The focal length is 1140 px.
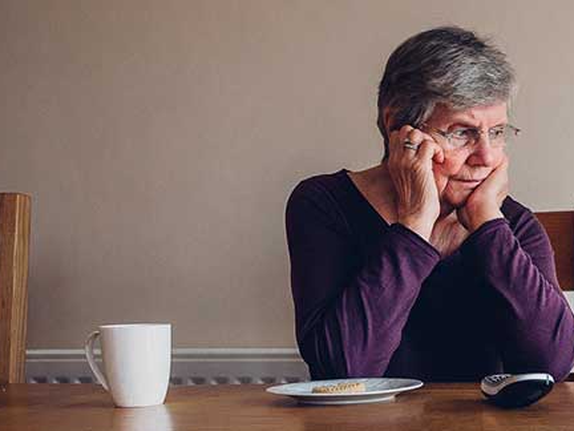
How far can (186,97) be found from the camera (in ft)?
7.60

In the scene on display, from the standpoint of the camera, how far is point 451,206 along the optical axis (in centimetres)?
159

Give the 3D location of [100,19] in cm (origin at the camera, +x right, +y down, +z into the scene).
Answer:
(-39, -41, 240)

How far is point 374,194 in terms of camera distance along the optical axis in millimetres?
1627

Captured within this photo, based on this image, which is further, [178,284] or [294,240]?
[178,284]

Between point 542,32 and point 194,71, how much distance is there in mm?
706

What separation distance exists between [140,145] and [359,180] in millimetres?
814

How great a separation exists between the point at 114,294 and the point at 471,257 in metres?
1.07

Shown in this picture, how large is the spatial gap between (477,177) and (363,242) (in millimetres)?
181

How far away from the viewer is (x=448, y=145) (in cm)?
155

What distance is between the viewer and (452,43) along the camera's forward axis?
154 centimetres

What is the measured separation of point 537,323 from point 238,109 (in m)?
1.00

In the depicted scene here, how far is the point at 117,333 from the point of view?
43.3 inches

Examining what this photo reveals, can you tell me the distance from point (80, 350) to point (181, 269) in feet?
0.87

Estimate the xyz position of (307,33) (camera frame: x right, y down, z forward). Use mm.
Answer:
(40, -354, 2220)

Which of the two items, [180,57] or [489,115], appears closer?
[489,115]

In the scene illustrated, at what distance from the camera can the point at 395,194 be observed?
5.34 ft

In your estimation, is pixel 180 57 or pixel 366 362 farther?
pixel 180 57

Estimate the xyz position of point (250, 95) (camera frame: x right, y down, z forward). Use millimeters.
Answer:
(-72, -239, 2263)

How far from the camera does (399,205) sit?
1530 mm

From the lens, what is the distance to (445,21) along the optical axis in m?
2.11
